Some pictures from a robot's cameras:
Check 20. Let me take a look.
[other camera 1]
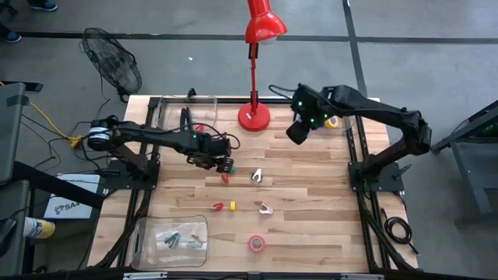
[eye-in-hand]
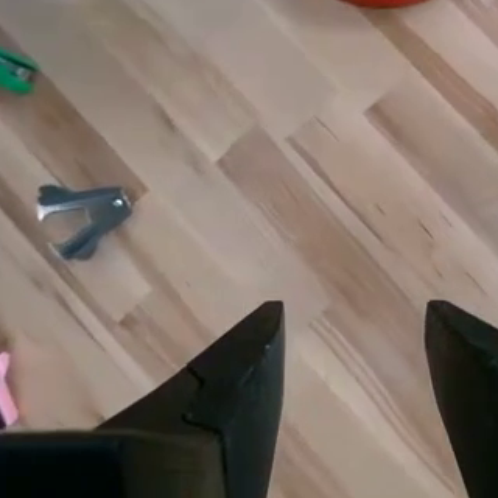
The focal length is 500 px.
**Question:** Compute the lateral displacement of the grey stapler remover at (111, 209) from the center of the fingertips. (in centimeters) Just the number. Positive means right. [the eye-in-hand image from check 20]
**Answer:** -14.2

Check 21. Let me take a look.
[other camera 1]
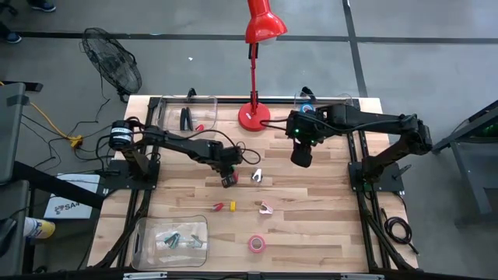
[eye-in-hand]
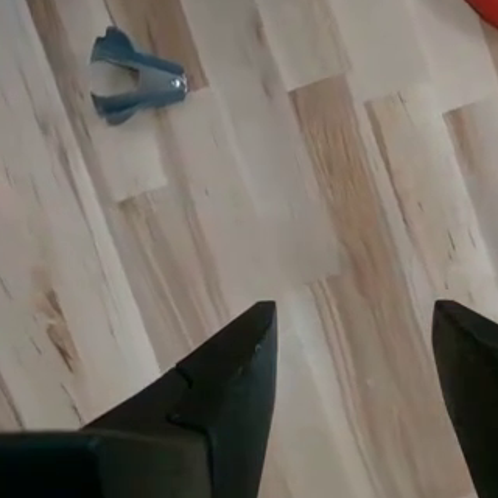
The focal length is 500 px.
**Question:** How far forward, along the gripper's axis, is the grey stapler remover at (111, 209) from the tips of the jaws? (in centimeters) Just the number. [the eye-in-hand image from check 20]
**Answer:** 21.3

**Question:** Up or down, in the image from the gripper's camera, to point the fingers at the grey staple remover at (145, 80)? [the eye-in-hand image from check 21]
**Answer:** up

